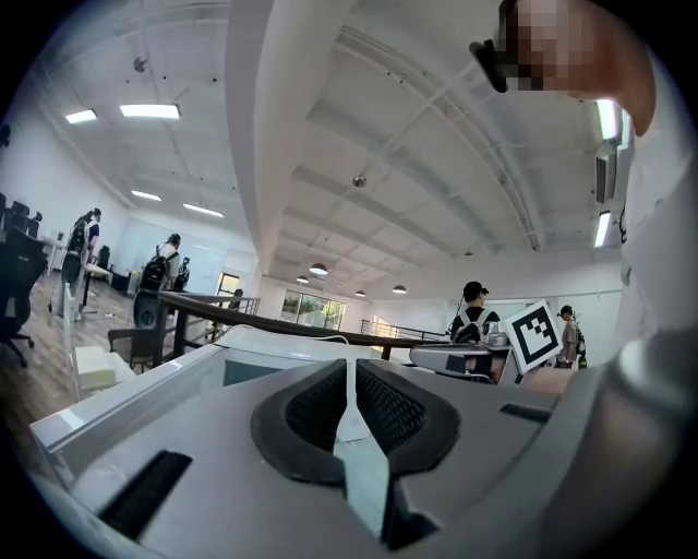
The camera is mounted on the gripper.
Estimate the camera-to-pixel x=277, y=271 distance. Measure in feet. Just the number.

20

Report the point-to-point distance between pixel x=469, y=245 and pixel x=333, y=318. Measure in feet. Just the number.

18

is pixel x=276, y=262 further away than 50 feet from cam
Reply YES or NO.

NO

